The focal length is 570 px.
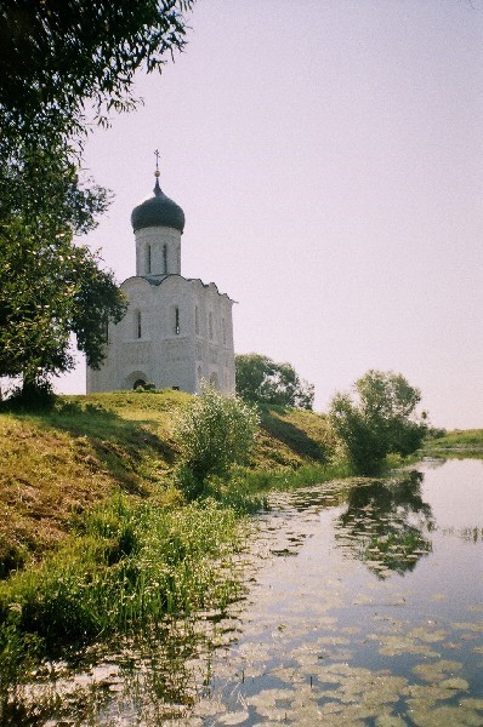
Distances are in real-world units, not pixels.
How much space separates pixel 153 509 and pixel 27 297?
5935mm

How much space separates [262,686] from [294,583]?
3114 millimetres

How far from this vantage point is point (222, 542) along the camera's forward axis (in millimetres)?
10891

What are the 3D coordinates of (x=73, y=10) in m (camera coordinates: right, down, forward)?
(-2.34, -4.93, 7.95)

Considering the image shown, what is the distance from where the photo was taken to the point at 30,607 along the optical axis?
680 centimetres

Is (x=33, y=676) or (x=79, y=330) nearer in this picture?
(x=33, y=676)

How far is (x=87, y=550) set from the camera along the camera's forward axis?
8930 mm

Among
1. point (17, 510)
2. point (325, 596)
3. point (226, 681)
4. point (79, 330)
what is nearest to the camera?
point (226, 681)

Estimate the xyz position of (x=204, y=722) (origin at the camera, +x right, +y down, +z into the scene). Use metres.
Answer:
(-0.28, 2.74, 4.36)

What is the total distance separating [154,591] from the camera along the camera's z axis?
738cm

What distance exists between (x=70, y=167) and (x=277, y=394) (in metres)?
65.2

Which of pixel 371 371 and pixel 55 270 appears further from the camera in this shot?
pixel 371 371

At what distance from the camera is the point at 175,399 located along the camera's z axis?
31.5m

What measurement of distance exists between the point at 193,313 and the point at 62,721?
3730 cm

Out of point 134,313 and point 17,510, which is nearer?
point 17,510

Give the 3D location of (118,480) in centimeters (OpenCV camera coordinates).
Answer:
(-319, 304, 1480)

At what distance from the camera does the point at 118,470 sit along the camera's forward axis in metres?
15.7

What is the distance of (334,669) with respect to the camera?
5184 mm

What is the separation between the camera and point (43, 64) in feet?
26.9

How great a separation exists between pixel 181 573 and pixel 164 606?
937 millimetres

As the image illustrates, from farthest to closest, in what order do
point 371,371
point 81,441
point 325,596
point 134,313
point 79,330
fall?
point 371,371 > point 134,313 > point 79,330 > point 81,441 > point 325,596

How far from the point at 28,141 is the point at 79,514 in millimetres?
6658

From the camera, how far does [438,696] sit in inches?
182
